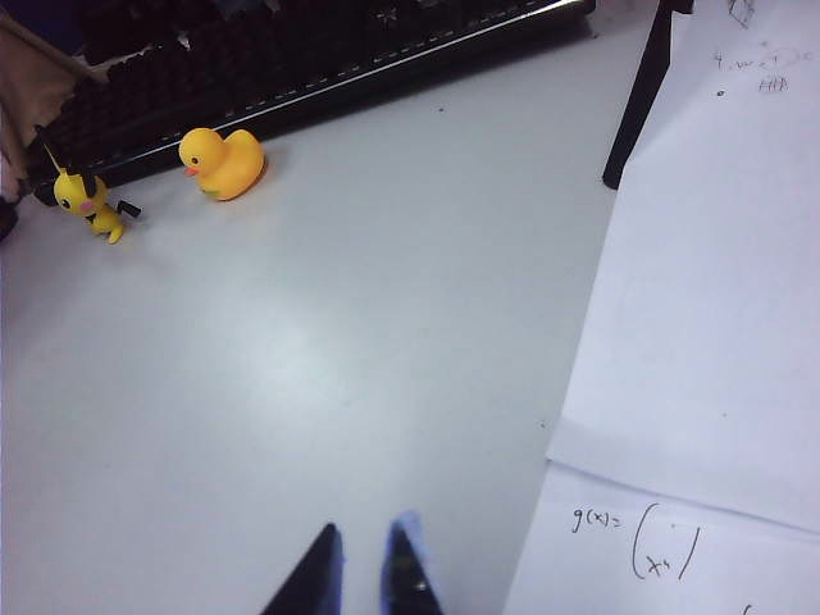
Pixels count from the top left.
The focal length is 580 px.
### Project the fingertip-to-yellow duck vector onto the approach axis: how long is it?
Measured along the approach axis, the fingertips are short of the yellow duck by 29.1 cm.

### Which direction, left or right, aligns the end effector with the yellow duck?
The lateral correction needed for the yellow duck is to the left.

